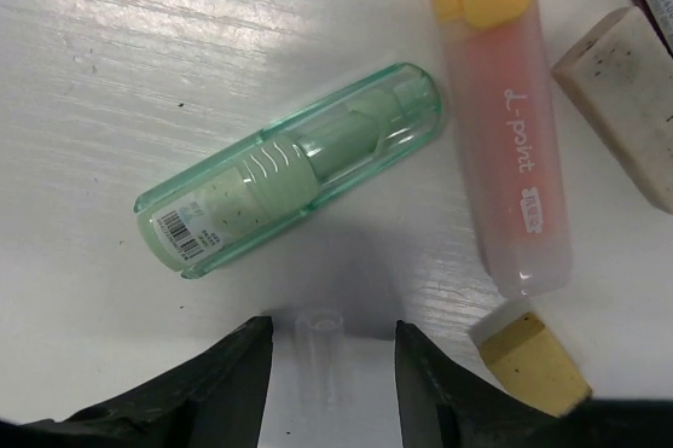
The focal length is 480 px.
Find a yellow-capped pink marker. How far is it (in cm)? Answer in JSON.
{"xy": [489, 19], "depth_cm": 10.5}
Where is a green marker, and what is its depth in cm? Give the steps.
Location: (230, 203)
Edge pixels: (150, 247), (437, 89)
Size in pixels = √((437 − 150)² + (247 − 89)²) = 328 px
Actual size ≈ 8.4 cm
Depth = focal length × actual size ÷ size in pixels = 480 × 8.4 ÷ 328 = 12.3 cm
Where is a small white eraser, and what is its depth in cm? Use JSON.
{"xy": [621, 79], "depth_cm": 11.6}
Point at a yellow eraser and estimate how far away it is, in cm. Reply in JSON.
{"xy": [524, 356], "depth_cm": 14.6}
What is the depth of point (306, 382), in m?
0.159
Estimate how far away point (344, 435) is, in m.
0.168
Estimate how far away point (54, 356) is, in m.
0.151
